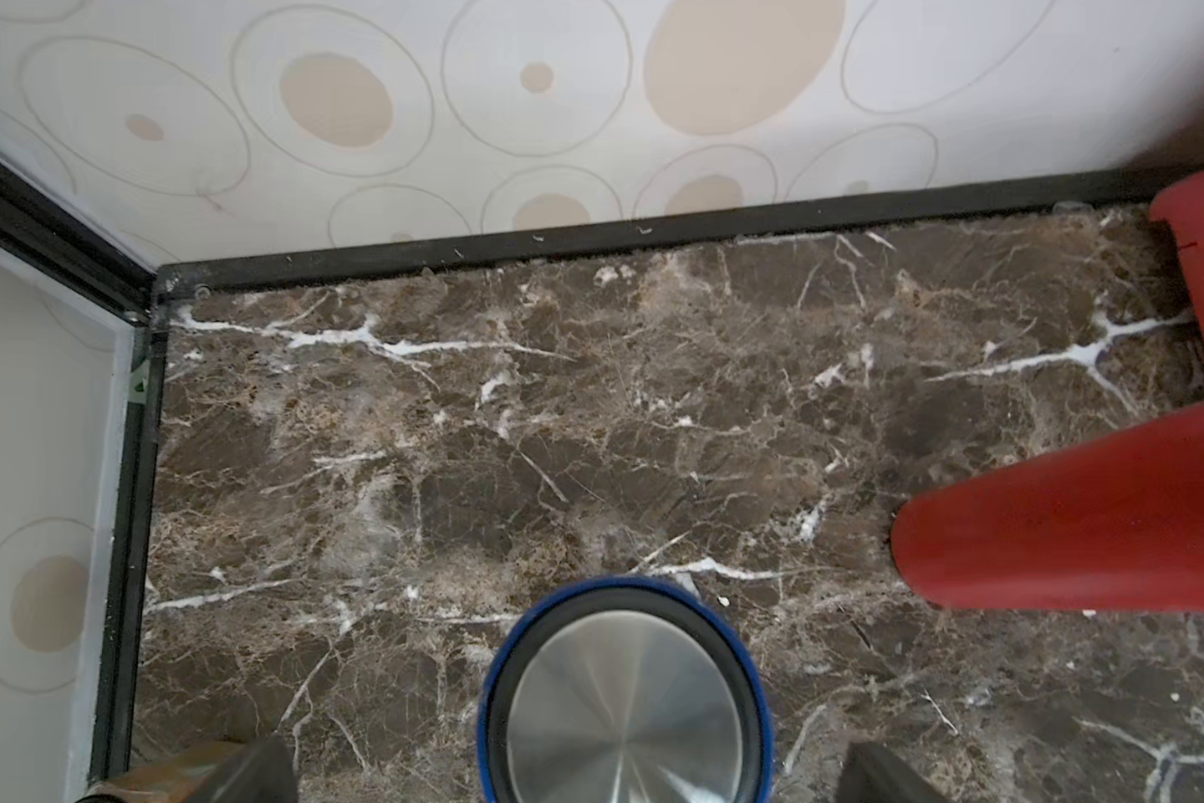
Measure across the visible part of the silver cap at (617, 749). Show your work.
Physical span ≈ 5.0 cm
Edges: (513, 786), (735, 708)
Span in pixels = √((735 − 513)² + (786 − 708)²) = 235 px
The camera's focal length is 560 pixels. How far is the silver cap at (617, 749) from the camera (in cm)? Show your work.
Distance = focal length × physical span / span in pixels = 560 × 5.0 / 235 = 11.9 cm
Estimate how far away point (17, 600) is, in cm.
34.6
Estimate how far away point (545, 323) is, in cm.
37.9
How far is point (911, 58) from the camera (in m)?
0.319
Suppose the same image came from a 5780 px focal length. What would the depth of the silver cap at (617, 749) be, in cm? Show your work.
Distance = focal length × physical span / span in pixels = 5780 × 5.0 / 235 = 123.0 cm
